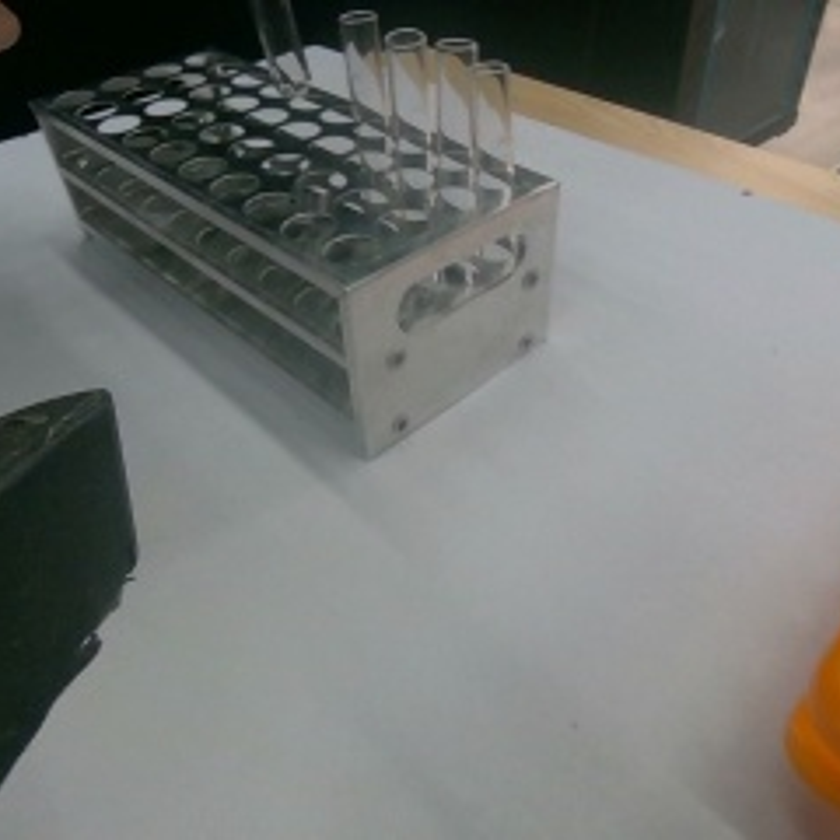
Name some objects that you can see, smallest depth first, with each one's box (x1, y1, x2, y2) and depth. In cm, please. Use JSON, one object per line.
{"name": "glass test tube", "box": [434, 38, 480, 210], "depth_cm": 27.3}
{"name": "glass test tube", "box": [472, 60, 514, 210], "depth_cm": 27.3}
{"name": "metal test tube rack", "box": [32, 52, 560, 455], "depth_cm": 27.4}
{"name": "glass test tube", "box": [385, 28, 434, 210], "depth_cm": 27.7}
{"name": "glass test tube", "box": [340, 10, 392, 175], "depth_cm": 29.5}

